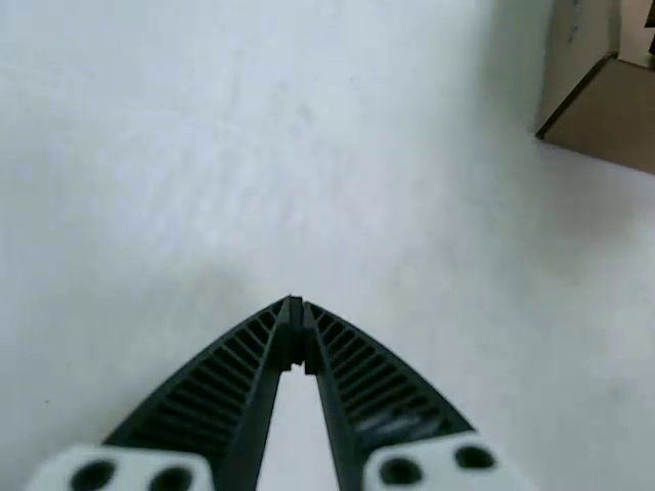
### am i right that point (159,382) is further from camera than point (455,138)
No

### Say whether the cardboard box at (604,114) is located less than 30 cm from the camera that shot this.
Yes

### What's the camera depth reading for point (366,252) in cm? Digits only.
17.8

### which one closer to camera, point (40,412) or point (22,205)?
point (40,412)

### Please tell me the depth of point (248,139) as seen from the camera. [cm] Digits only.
19.4

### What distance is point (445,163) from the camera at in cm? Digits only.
19.6

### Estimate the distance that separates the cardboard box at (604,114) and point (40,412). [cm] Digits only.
22.8

